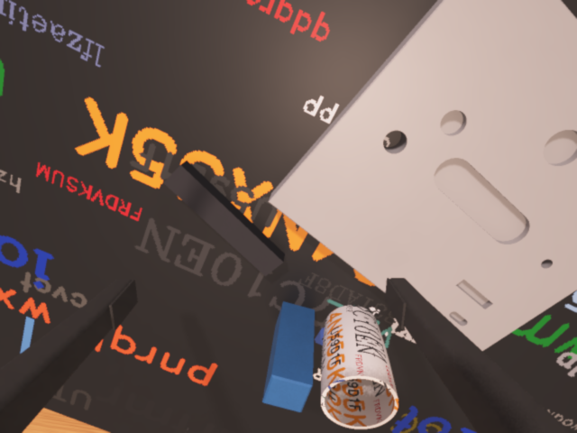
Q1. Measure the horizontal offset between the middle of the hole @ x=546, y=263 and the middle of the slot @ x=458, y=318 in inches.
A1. 1.8

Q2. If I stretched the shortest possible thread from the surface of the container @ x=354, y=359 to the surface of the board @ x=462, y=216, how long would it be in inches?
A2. 0.7

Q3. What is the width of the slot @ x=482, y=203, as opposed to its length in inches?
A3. 0.6

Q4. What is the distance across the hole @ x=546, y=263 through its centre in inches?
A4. 0.2

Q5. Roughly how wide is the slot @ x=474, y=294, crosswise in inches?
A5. 0.2

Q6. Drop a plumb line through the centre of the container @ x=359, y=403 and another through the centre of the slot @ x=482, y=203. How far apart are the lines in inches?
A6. 3.7

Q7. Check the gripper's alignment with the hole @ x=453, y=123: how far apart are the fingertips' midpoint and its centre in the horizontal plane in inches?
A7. 4.0

